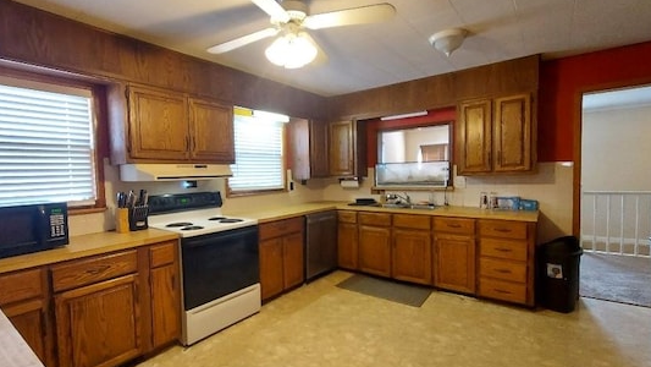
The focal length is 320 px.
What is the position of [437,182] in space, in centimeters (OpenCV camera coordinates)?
(141, -1, 412)

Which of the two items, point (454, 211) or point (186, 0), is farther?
point (454, 211)

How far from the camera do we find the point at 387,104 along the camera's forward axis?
13.4 feet

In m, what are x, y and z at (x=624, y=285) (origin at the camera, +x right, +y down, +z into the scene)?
(3.23, 1.11, 3.64)

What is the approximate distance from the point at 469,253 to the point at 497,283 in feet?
1.17

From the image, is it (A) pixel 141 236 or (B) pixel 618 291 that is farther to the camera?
(B) pixel 618 291

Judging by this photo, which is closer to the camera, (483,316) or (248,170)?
(483,316)

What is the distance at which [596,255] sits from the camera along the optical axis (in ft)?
16.0

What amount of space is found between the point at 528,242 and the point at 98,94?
13.0 feet

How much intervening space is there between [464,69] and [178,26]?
2.85 m

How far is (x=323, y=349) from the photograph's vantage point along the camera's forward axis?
2.41m

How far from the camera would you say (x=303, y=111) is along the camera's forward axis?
418 cm

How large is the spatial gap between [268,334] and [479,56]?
126 inches

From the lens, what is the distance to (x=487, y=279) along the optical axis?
325 centimetres

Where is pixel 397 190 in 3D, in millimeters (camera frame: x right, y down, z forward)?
(961, 91, 4385)

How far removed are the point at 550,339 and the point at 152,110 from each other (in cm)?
363

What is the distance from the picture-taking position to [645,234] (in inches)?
222

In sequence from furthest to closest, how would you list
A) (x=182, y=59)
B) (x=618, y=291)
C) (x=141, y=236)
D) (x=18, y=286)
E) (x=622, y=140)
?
1. (x=622, y=140)
2. (x=618, y=291)
3. (x=182, y=59)
4. (x=141, y=236)
5. (x=18, y=286)

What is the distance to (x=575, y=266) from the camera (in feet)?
9.99

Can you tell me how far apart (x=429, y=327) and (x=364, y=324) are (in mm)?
542

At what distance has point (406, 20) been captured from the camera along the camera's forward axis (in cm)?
235

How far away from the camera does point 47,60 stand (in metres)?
2.01

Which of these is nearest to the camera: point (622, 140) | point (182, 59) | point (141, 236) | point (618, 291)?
point (141, 236)
